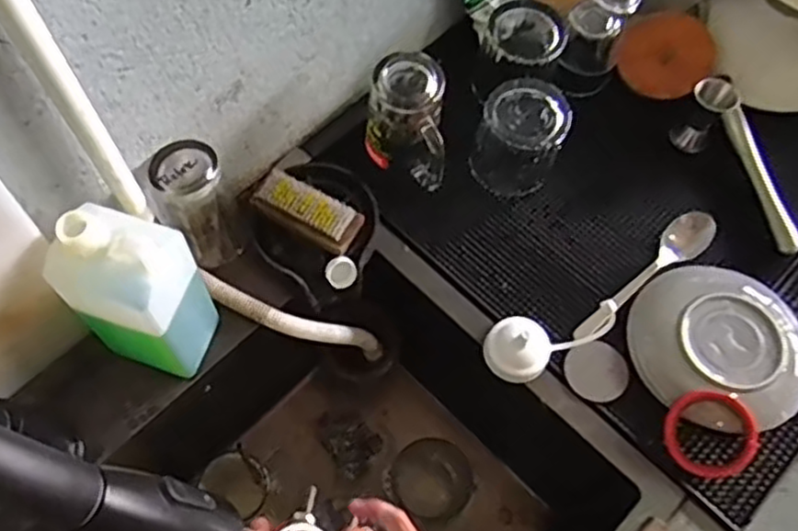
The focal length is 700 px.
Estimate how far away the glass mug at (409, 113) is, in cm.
67.9
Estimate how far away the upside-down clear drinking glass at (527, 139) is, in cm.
70.5
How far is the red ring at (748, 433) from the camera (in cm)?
60.3
